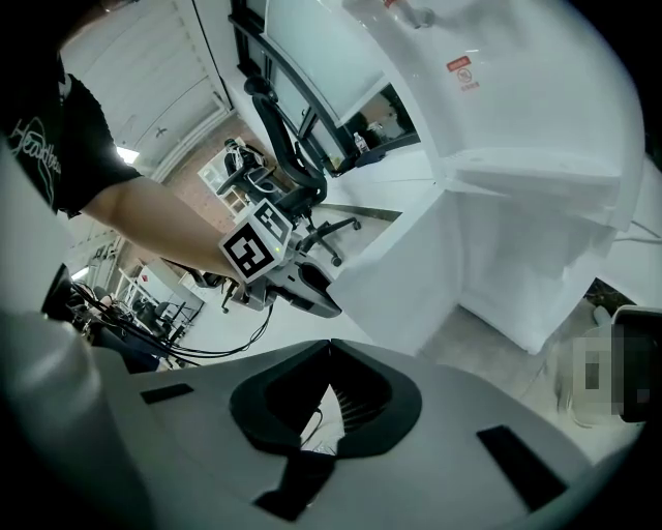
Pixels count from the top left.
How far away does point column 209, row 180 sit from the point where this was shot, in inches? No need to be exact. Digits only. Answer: 94
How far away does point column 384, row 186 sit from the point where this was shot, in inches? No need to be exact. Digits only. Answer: 33
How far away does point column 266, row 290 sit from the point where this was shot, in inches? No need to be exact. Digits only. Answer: 8
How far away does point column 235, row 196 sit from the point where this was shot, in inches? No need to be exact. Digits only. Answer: 104
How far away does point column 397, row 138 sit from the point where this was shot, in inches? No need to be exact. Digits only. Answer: 33
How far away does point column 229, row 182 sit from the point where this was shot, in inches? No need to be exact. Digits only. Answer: 26
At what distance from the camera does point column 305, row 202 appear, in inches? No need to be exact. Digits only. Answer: 35
